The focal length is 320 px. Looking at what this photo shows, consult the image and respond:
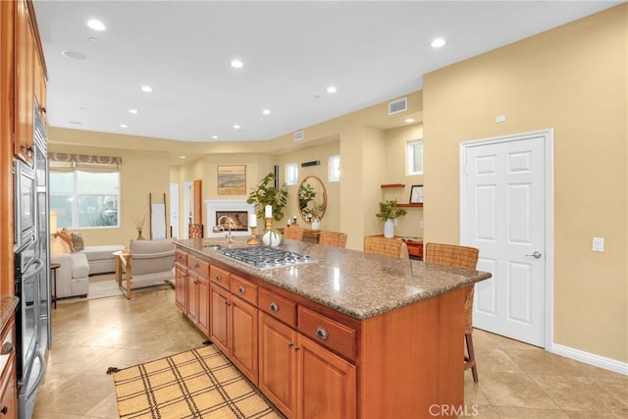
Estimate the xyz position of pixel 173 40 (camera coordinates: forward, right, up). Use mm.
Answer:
(3242, -1413, 1693)

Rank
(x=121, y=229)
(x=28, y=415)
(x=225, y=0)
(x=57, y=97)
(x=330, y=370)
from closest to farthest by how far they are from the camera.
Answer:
1. (x=330, y=370)
2. (x=28, y=415)
3. (x=225, y=0)
4. (x=57, y=97)
5. (x=121, y=229)

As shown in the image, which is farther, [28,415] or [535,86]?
[535,86]

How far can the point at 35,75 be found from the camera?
2.62 meters

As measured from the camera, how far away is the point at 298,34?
3.19 m

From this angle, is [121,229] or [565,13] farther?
[121,229]

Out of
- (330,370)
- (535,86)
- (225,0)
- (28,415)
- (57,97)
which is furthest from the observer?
(57,97)

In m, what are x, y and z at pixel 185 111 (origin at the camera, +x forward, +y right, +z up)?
(5.73, -2.27, 1.74)

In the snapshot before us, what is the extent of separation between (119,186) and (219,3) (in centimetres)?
674

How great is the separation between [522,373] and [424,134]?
2770 millimetres

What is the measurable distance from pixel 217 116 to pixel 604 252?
231 inches

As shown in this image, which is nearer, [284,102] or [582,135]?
[582,135]

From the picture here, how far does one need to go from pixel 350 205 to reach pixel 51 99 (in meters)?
5.09

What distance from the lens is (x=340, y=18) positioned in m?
2.91

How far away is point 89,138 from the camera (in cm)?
702

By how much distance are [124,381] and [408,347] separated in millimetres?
2353

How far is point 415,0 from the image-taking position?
2662 mm

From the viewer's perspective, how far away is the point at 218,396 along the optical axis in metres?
2.41

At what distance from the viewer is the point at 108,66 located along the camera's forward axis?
3818 millimetres

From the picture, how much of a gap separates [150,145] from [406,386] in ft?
26.2

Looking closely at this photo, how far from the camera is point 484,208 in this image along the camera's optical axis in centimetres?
362

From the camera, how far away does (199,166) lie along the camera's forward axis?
973 cm

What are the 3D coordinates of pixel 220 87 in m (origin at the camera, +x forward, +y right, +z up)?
(4.62, -1.34, 1.74)
